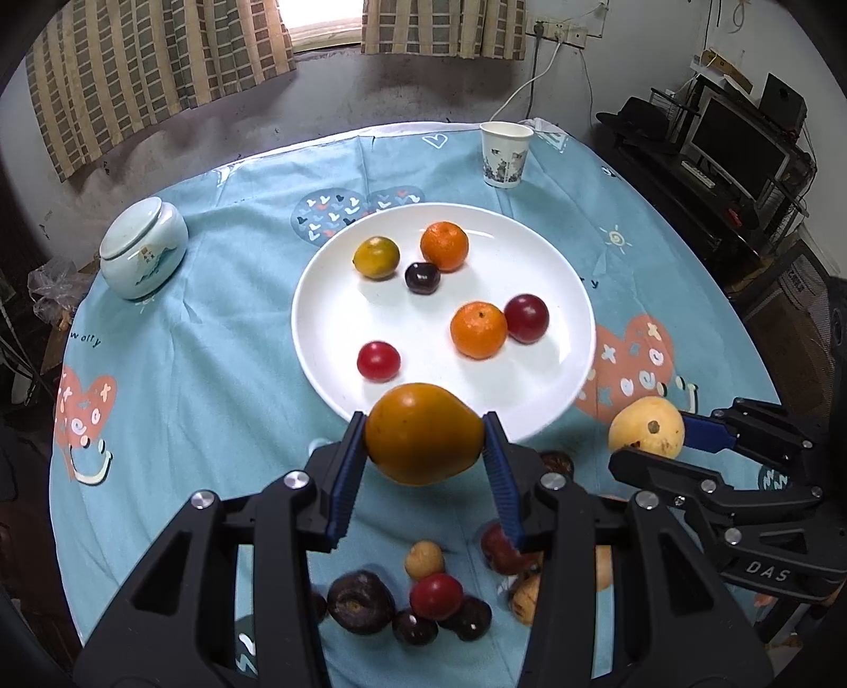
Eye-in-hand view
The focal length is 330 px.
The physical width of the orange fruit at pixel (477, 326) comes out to 4.3cm.
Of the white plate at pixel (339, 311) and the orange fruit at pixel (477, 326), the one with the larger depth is the white plate.
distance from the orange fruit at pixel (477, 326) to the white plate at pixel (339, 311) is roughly 12.0cm
